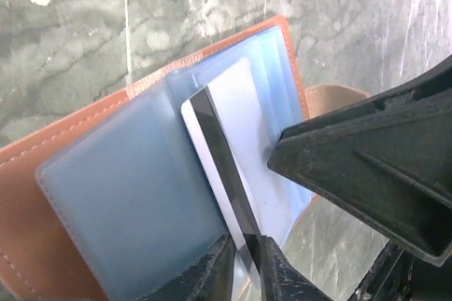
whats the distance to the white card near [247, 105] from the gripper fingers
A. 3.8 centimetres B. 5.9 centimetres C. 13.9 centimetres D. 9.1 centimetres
B.
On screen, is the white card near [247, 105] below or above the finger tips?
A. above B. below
A.
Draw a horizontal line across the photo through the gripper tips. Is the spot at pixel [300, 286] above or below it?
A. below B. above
A.
